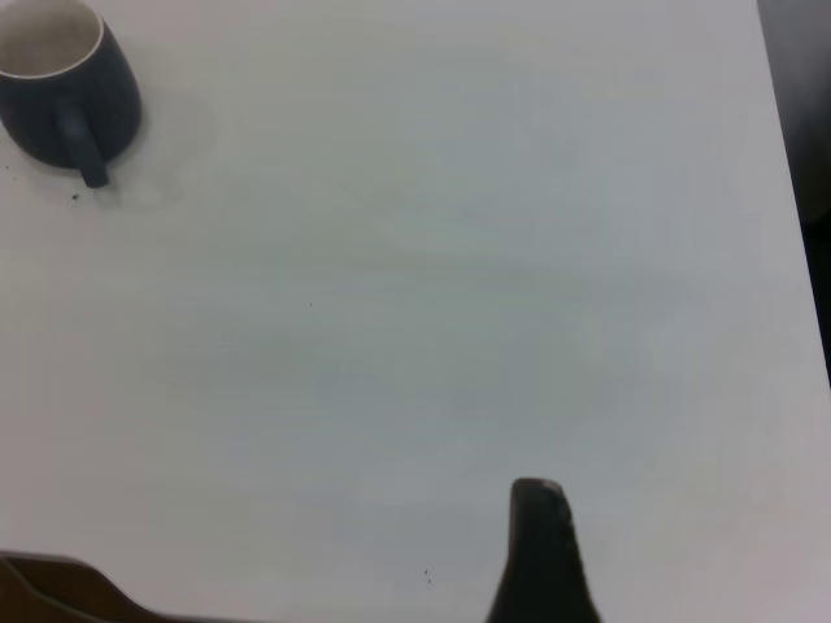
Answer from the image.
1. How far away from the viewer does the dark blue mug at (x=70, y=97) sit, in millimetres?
506 mm
